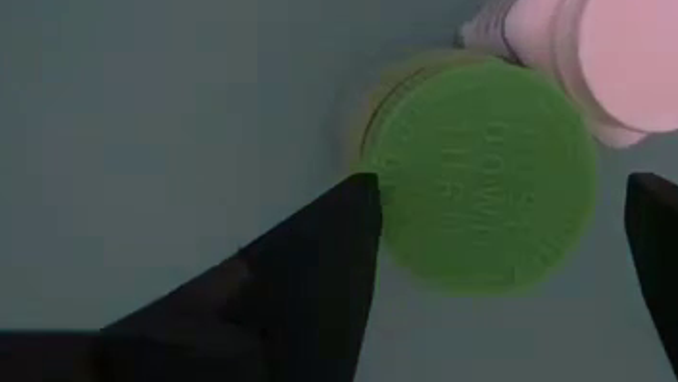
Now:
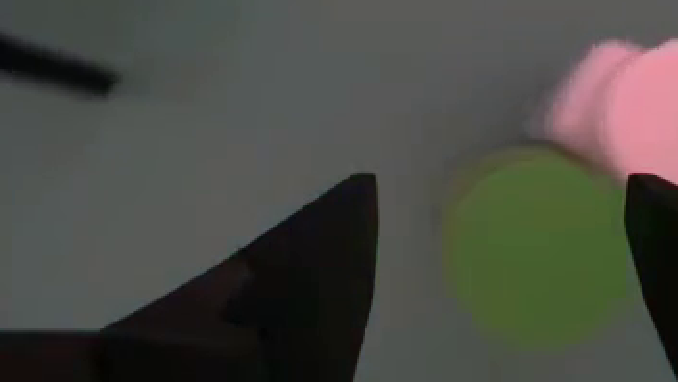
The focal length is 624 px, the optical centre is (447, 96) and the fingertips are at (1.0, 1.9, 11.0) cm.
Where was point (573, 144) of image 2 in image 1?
[527, 55]
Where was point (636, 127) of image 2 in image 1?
[612, 44]
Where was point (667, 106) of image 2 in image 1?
[655, 23]
